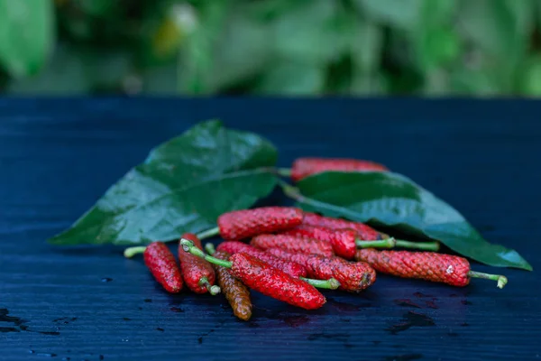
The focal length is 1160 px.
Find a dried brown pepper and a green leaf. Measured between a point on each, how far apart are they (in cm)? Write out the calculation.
Dried brown pepper: at (232, 287), depth ≈ 35.5 cm
Green leaf: at (400, 212), depth ≈ 41.6 cm
Offset in the image plane ≈ 6.2 cm
Depth offset = 41.6 − 35.5 = 6.1 cm
Distance = √(offset in the image plane² + depth offset²) = √(6.2² + 6.1²) = 8.7 cm
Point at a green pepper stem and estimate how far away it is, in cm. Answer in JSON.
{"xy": [201, 254], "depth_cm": 35.9}
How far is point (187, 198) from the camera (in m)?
0.422
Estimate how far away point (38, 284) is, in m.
0.373
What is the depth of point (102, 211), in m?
0.401
